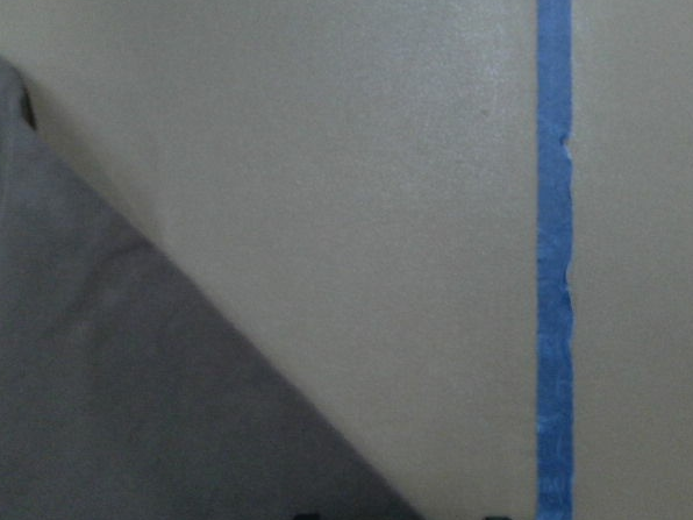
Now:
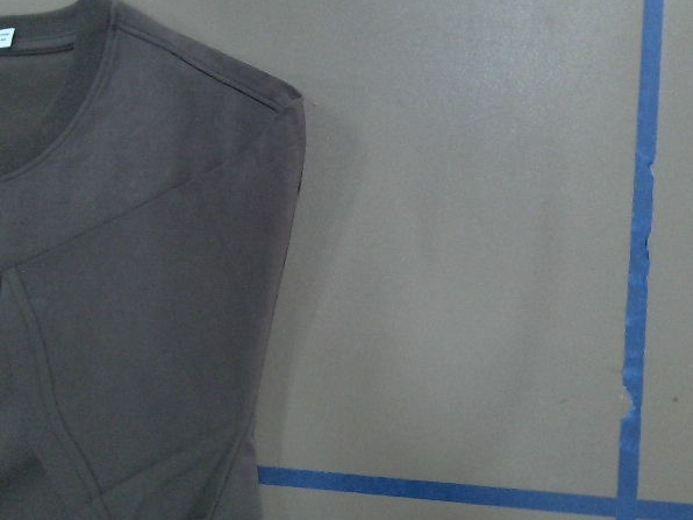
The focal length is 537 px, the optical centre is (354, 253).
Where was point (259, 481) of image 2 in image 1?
out of view
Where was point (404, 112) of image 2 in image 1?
[131, 62]
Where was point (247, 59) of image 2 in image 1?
out of view
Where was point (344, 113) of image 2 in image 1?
[33, 69]
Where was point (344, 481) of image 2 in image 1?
out of view
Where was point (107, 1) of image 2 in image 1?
out of view
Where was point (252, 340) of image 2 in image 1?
out of view
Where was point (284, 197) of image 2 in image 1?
out of view
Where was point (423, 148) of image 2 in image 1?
[164, 122]
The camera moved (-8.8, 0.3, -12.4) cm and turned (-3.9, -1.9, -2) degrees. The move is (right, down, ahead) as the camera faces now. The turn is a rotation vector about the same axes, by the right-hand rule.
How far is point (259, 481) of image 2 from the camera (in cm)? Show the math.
Same point in image 1: out of view, so can't triangulate
Depth by eye ≈ 28.8 cm
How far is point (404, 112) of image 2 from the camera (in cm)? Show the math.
Same point in image 1: (131, 62)
Lens distortion: small
Without the rotation = (131, 62) rotated by (3.9, 1.9, 2) degrees = (153, 15)
Disparity in x = 153 - 404 = -251 px
Pixels from centre = 153 - 354 = -201 px
Depth = (focal length · move right - pixels from centre · move ahead) / disparity = (537 · (-8.8) - (-201) · (-12.4)) / (-251) = (-4725.6 - 2492.4) / (-251) = -7218 / (-251) = 28.8 cm
